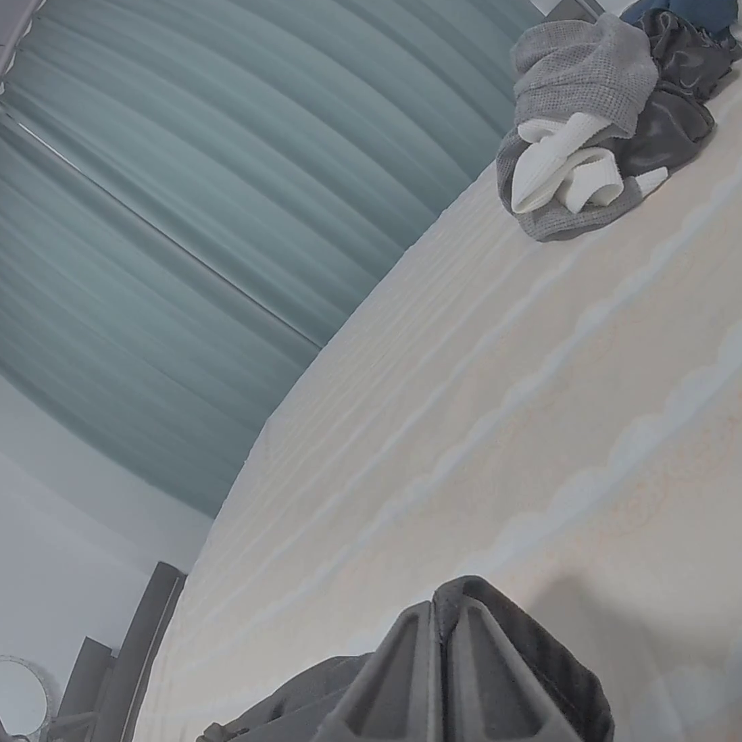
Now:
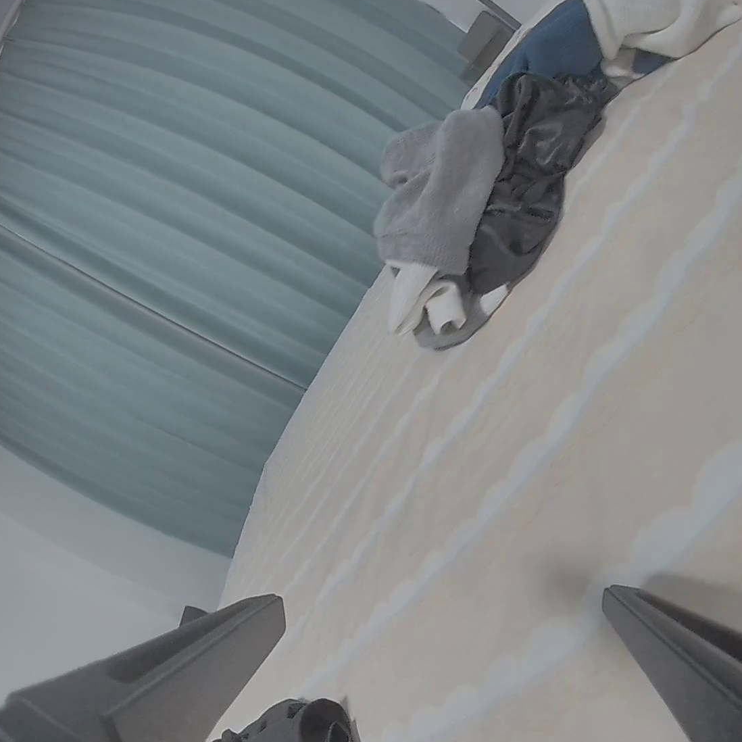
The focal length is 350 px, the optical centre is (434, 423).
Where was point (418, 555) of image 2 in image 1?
[606, 431]
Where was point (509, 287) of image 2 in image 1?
[670, 171]
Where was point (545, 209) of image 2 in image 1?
[704, 112]
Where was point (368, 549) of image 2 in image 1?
[476, 451]
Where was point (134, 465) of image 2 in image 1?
[129, 407]
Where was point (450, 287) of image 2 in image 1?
[606, 155]
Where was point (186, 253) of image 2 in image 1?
[221, 187]
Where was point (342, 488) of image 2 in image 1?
[404, 402]
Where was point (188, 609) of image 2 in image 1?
[161, 566]
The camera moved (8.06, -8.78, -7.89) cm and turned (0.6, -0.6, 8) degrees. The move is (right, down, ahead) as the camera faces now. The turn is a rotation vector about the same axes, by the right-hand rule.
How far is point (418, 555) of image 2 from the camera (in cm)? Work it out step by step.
Same point in image 1: (606, 431)
Lens distortion: too large to triangulate
Depth ~ 21.1 cm
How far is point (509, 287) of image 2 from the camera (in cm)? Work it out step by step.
Same point in image 1: (670, 171)
Lens distortion: too large to triangulate
Depth ~ 26.2 cm
